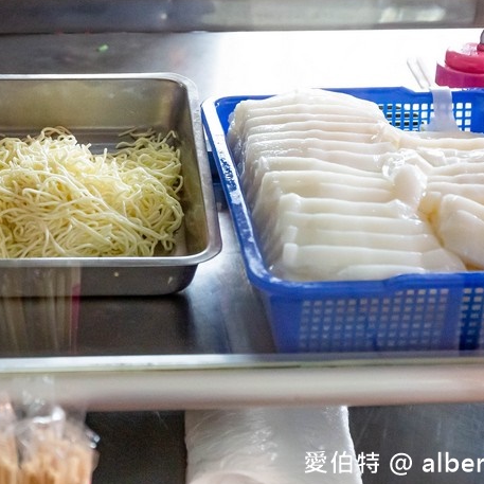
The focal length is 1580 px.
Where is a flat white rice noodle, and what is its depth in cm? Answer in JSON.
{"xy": [352, 257], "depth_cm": 126.2}
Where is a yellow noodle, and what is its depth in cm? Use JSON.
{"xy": [66, 197], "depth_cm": 141.2}
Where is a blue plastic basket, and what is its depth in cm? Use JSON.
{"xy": [420, 297], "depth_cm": 125.5}
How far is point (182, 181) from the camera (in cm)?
146.4
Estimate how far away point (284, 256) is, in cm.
127.3
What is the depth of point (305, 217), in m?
1.288
